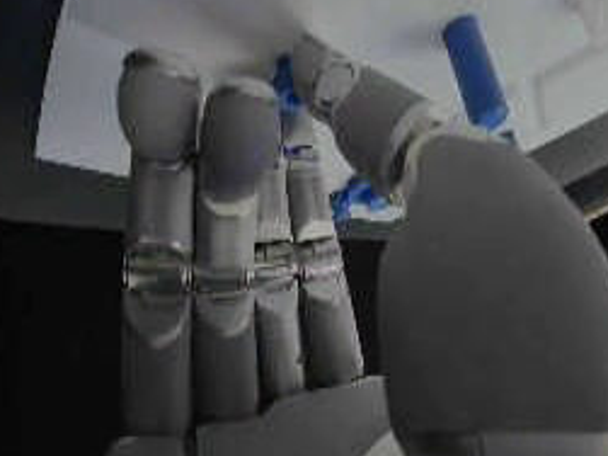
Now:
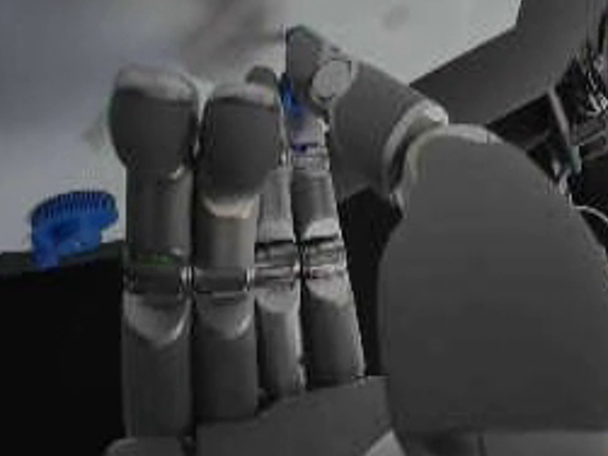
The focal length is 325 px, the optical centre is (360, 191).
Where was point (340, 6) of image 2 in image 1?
out of view
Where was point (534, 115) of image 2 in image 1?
out of view
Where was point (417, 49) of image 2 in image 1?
out of view
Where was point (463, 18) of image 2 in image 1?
out of view
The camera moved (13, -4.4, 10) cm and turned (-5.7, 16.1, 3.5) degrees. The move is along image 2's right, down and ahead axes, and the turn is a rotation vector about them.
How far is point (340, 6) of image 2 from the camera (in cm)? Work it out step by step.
In image 1: out of view, so can't triangulate
Depth ~ 13.0 cm
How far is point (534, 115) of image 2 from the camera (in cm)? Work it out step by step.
In image 1: out of view, so can't triangulate
Depth ~ 123.6 cm
